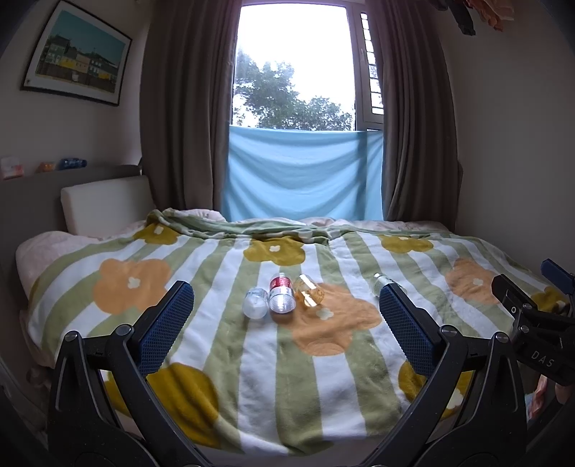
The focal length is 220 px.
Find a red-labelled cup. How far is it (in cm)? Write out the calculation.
Location: (281, 296)
Edges: (268, 294), (293, 294)
Span in pixels = 293 − 268 = 25 px
Real span ≈ 6.0 cm
Depth = focal length × real span / span in pixels = 220 × 6.0 / 25 = 52.8 cm
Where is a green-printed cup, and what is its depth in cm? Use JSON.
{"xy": [381, 279], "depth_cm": 54.8}
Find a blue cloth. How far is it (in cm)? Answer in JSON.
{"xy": [302, 172], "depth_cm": 139.5}
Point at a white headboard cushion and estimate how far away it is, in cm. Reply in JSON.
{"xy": [104, 203], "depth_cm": 77.7}
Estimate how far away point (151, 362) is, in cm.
6.2
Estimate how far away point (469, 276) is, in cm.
56.0
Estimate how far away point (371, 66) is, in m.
1.219
